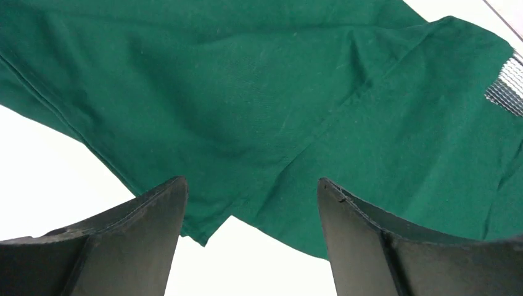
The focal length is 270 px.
The cloth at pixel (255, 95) lies roughly 0.14 metres from the fingertips.
